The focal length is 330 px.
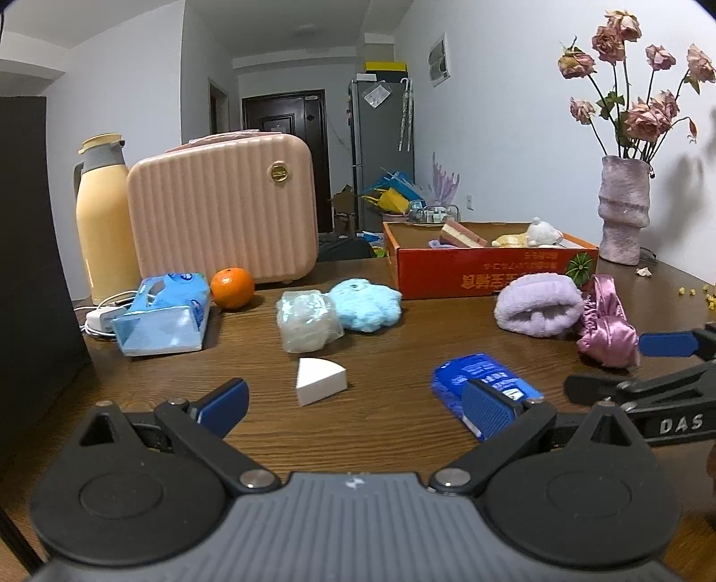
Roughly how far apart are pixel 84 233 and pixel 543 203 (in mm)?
1469

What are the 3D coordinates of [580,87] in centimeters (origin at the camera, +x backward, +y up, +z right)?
(-77.5, 72.4, 76.6)

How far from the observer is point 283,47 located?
3.408m

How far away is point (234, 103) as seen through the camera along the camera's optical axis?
12.288 ft

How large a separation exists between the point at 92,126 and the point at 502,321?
3.322 metres

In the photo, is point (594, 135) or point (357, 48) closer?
point (594, 135)

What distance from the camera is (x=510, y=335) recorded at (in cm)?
33.9

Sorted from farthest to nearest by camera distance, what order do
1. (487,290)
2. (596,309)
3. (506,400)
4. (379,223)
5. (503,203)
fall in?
(379,223) → (503,203) → (487,290) → (596,309) → (506,400)

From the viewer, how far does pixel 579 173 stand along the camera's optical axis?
0.924 meters

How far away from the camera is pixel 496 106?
54.22 inches

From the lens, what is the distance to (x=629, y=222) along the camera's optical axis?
1.726 feet

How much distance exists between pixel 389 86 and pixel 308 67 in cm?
204.8

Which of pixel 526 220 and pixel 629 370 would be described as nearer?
pixel 629 370

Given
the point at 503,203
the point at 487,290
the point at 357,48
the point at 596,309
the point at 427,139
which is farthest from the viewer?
the point at 357,48

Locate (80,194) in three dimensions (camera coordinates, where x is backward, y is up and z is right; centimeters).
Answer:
(-41.8, 18.3, -48.5)

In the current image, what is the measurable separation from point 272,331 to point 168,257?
0.779ft

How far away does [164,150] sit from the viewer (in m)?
2.182

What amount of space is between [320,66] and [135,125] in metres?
2.914

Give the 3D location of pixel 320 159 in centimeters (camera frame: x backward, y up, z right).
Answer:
(-446.0, 199.0, -51.5)

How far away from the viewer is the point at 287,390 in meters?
0.275

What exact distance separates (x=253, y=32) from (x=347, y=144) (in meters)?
2.117

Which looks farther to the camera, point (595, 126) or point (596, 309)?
point (595, 126)

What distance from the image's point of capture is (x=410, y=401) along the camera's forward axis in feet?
0.836
